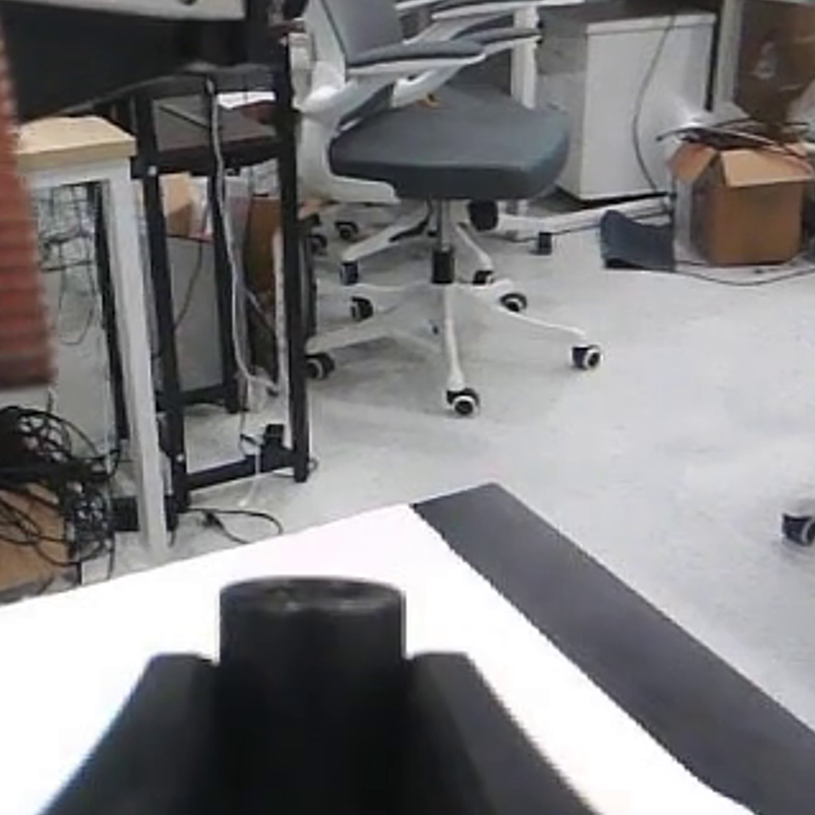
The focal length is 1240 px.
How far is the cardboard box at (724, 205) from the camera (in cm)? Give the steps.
Actual size: about 32.7 cm
Endpoints: (681, 203), (803, 209)
Size in pixels = sqrt((803 - 681)^2 + (209 - 203)^2) = 122 px
Distance = focal length * actual size / size in pixels = 1240 * 32.7 / 122 = 332.4 cm
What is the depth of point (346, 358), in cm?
289.7
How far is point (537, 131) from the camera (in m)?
2.642
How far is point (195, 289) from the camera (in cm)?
248.1
